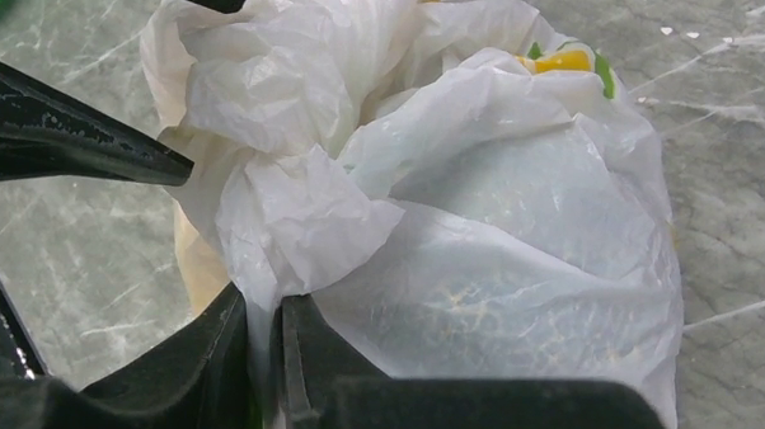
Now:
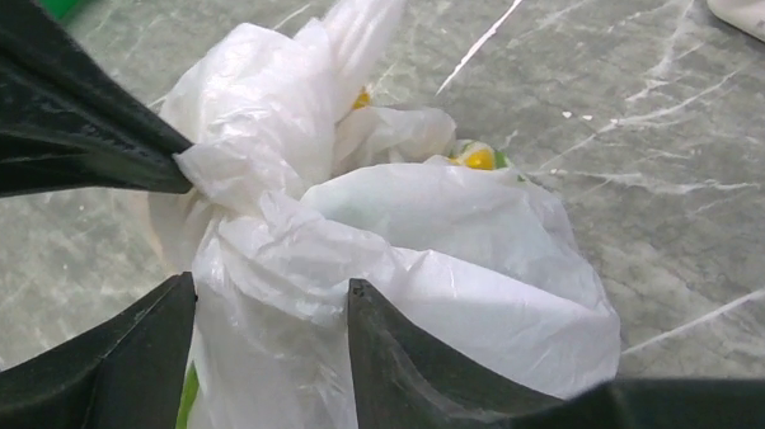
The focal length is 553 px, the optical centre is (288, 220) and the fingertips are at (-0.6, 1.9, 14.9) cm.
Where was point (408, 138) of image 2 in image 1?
[463, 36]
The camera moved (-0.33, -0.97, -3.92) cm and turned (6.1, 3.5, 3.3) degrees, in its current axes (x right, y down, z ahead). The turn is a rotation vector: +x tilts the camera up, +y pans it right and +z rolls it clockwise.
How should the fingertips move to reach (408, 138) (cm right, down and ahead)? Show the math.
In image 1: (463, 36)
Lens distortion: small
Without the rotation = (463, 36) rotated by (-6.1, -3.5, -3.3) degrees = (413, 94)
Parallax in y = 94 − 138 = -44 px
Pixels from centre = 94 − 220 = -126 px
Depth = (focal length × move down − pixels from centre × move ahead) ÷ parallax = (553 × (-0.97) − (-126) × (-3.92)) ÷ (-44) = (-536.41 − 493.92) ÷ (-44) = -1030.33 ÷ (-44) = 23.4 cm
Right of the camera = (x − centre x) × depth ÷ focal length = (408 − 288) × 23.4 ÷ 553 = 5.1 cm
Down from the camera = (y − centre y) × depth ÷ focal length = (138 − 220) × 23.4 ÷ 553 = -3.5 cm
From the fingertips = (right, down, depth) − fingertips = (5.1, -3.5, 23.4) − (-0.6, 1.9, 14.9) = (5.7, -5.4, 8.5) cm
Between the fingers? no
